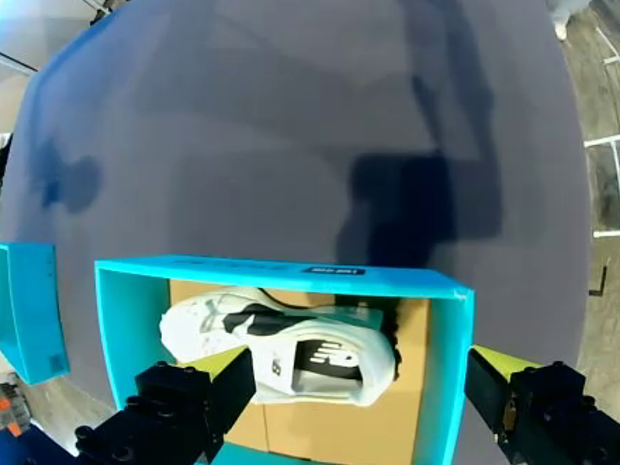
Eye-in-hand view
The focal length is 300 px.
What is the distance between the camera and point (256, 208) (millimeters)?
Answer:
375mm
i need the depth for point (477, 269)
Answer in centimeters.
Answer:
31cm
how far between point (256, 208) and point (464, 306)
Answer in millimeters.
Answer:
272mm
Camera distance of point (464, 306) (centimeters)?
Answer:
19cm
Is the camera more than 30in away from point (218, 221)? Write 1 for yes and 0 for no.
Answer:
0
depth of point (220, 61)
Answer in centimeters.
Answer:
41cm
